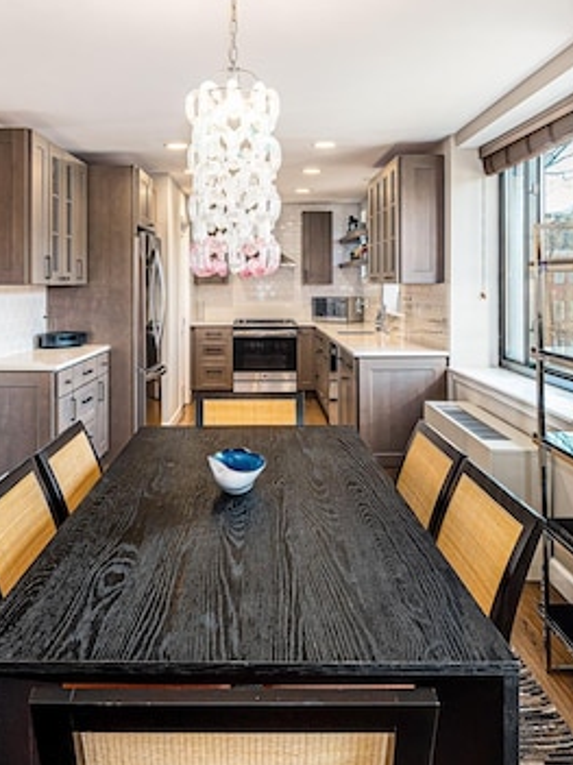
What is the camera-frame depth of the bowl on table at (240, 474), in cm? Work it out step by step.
Edges: (208, 466), (266, 466)
Physical size across the line of sight ≈ 16.1 cm
Size in the image = 266 − 208 = 58 px
Focal length ≈ 780 px
Distance = focal length × physical size ÷ size in the image = 780 × 16.1 ÷ 58 = 216.5 cm
